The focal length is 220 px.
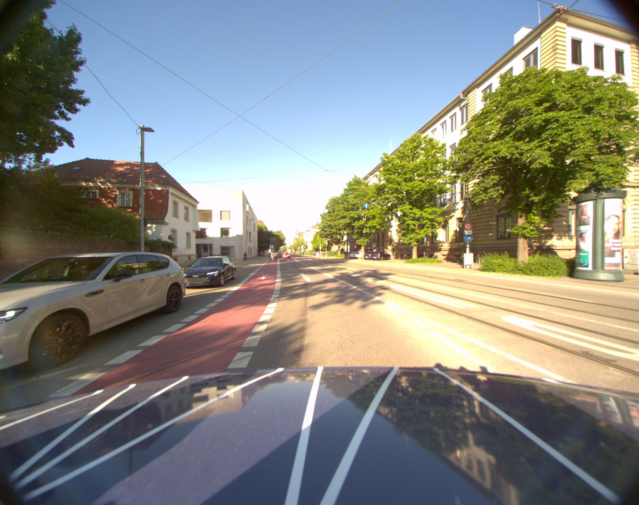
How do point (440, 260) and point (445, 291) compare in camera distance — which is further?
point (440, 260)

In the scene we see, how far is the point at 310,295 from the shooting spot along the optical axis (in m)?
8.76

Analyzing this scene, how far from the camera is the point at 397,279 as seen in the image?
12.7m

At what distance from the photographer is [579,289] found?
9845 mm

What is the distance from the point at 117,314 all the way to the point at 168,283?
65.2 inches

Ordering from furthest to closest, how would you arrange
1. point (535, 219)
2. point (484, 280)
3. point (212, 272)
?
1. point (535, 219)
2. point (484, 280)
3. point (212, 272)

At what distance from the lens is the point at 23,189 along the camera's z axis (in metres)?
11.0

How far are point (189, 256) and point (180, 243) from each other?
2.49 metres

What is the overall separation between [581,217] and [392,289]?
36.6 ft

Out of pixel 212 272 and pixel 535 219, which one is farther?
pixel 535 219

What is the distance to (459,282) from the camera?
37.8ft

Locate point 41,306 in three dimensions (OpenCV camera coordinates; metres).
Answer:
(-3.89, 0.72, 3.13)

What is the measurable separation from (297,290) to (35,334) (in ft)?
24.1

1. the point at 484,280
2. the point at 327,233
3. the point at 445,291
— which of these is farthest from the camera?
the point at 327,233

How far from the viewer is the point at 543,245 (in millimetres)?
17863

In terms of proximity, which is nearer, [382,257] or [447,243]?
[447,243]

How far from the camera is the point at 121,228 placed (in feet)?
47.1

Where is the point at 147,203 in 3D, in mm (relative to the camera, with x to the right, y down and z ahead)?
(-16275, -4833, 21019)

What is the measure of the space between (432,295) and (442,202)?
26.2 meters

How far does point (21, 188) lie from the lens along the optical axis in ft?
37.8

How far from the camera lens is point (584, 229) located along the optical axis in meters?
11.4

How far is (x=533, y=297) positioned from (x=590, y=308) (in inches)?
61.4

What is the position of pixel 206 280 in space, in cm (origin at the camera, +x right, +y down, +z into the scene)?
(-492, 110, 966)
